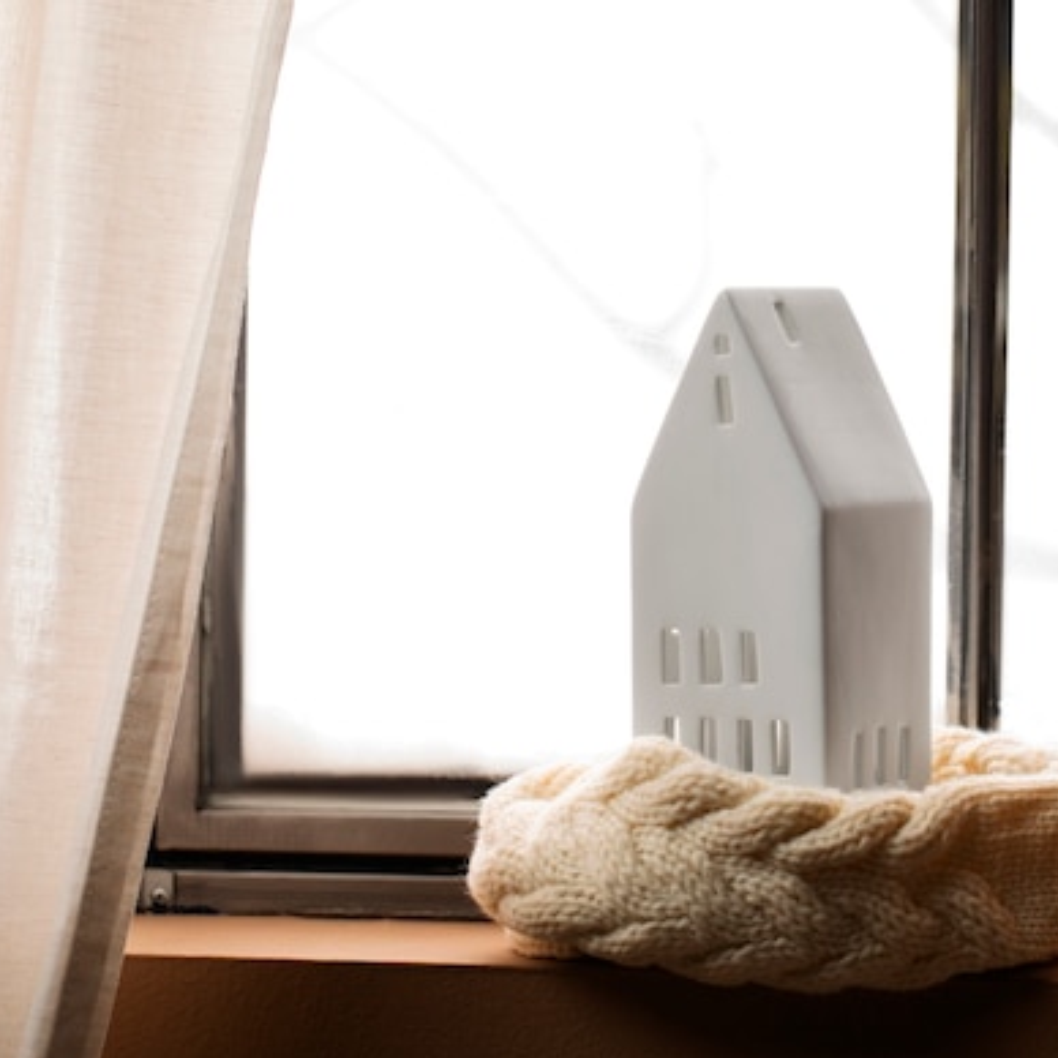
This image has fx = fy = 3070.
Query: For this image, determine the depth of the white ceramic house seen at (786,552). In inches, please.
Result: 43.8 inches
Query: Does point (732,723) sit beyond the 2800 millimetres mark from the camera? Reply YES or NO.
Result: NO
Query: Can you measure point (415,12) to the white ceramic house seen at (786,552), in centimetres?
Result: 29.2 centimetres
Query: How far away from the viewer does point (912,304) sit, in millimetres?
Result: 1235 millimetres
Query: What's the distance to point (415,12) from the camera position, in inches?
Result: 49.0 inches
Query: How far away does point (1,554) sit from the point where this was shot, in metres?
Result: 1.055 metres
